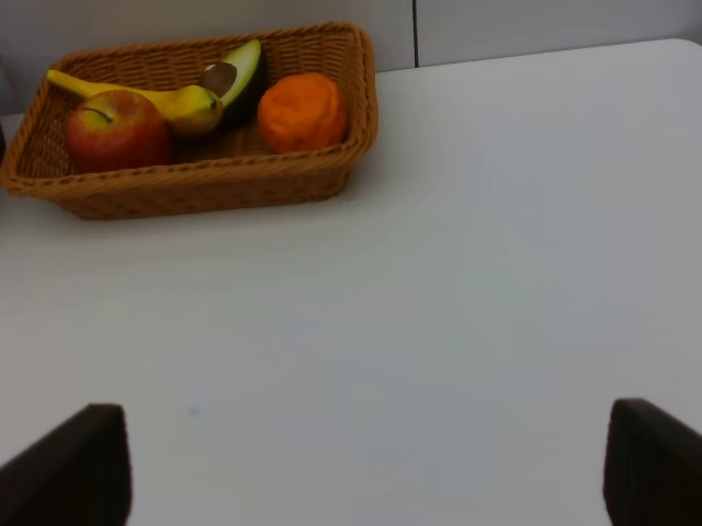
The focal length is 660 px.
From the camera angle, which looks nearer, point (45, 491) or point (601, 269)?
point (45, 491)

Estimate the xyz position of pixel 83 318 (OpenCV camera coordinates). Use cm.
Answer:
(-19.6, 3.7, 49.0)

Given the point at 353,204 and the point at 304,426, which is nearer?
the point at 304,426

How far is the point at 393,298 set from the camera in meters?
0.468

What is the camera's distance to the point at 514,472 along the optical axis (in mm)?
375

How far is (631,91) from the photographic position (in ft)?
1.952

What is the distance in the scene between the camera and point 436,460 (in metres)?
0.385

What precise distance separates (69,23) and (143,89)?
0.084 m

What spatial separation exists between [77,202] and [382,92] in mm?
297

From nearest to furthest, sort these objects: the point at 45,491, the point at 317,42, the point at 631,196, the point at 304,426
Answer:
1. the point at 45,491
2. the point at 304,426
3. the point at 631,196
4. the point at 317,42

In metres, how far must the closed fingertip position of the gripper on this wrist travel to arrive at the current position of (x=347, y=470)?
0.282

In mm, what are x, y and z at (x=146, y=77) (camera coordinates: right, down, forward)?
(-190, -177, 621)

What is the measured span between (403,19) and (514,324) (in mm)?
330

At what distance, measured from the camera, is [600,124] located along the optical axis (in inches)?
22.42

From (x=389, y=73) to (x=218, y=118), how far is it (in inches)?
7.70

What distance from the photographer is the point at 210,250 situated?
0.522m

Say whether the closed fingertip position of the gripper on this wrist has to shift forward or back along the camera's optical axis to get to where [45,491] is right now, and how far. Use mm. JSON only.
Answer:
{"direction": "back", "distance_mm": 30}

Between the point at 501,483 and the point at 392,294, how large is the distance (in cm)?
15.3

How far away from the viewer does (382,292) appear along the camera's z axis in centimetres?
47.4

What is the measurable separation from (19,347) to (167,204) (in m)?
0.151

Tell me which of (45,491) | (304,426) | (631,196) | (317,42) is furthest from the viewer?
(317,42)

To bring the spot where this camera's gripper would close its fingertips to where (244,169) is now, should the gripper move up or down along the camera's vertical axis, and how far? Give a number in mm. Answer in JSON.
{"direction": "up", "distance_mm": 102}

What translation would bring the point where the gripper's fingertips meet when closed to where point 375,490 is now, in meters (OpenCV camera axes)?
(0.010, 0.096, 0.258)

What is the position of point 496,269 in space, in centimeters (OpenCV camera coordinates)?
(10.5, 0.1, 47.6)

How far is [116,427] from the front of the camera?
0.114 meters

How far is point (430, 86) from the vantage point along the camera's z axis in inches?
25.11
